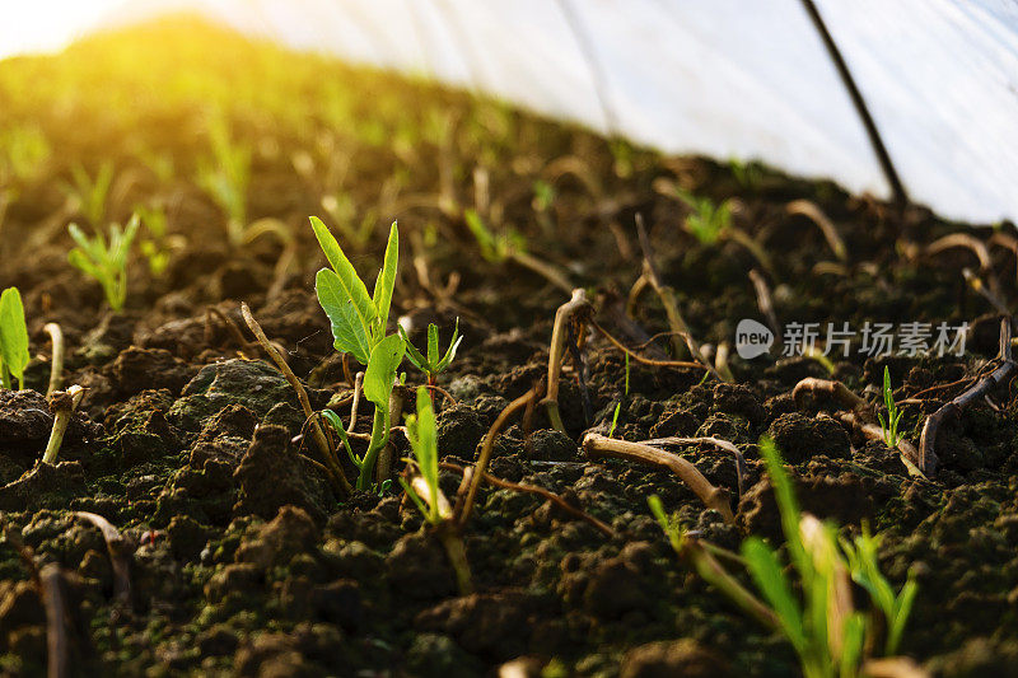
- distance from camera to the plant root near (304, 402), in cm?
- 47.6 centimetres
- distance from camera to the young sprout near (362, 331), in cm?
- 47.2 centimetres
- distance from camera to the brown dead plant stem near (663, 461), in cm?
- 44.7 centimetres
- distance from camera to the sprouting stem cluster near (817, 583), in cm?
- 34.0 centimetres
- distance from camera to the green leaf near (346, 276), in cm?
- 46.7 centimetres
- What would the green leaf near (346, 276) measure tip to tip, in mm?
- 49 millimetres
